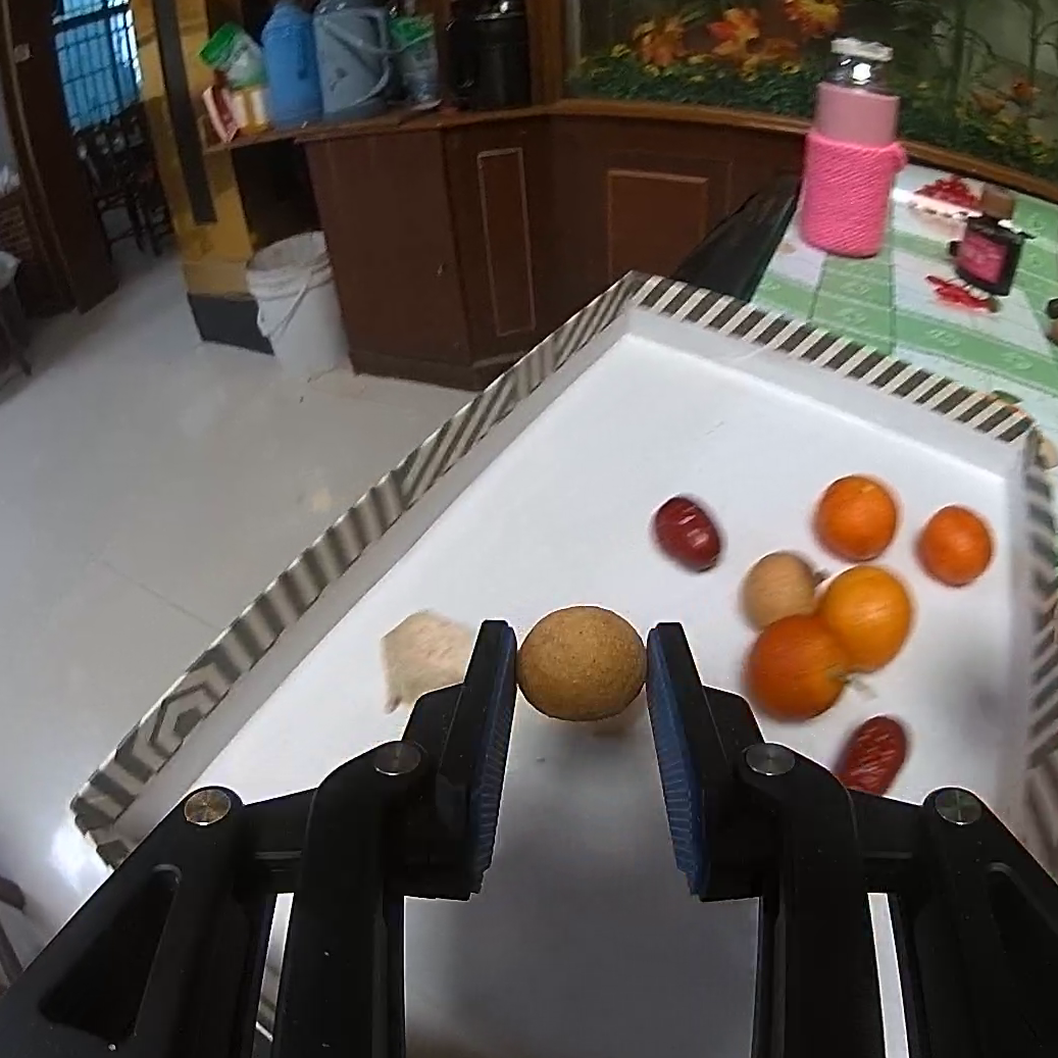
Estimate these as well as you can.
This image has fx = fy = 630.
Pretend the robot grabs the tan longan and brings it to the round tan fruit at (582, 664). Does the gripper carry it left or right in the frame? Left.
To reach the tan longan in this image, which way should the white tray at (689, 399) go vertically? Down.
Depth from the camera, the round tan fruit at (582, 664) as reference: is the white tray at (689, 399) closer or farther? Farther.
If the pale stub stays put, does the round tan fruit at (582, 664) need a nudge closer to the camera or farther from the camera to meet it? Farther.
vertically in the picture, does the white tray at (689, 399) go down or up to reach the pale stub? Down.
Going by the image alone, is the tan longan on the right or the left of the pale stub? Right.
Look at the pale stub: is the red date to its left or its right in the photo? Right.
